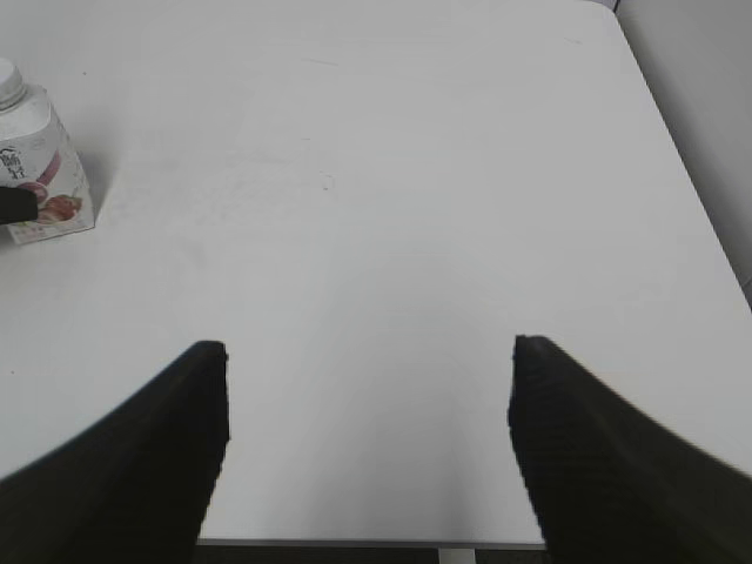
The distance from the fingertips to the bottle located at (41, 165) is 39cm.
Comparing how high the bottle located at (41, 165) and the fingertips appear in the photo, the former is higher.
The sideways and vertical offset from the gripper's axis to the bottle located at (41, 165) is 23cm left and 4cm down.
